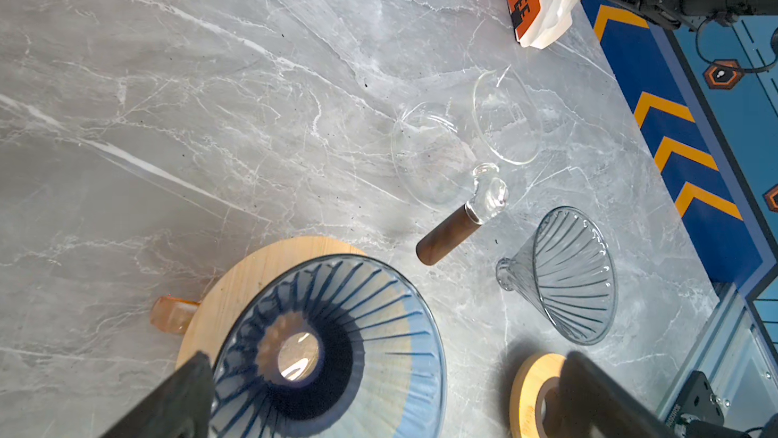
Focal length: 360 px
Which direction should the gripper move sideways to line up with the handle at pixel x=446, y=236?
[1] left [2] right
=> [2]
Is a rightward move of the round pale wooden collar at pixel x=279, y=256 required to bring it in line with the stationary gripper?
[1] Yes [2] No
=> [1]
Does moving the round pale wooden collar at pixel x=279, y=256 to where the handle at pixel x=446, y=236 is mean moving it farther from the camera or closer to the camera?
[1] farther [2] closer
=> [1]
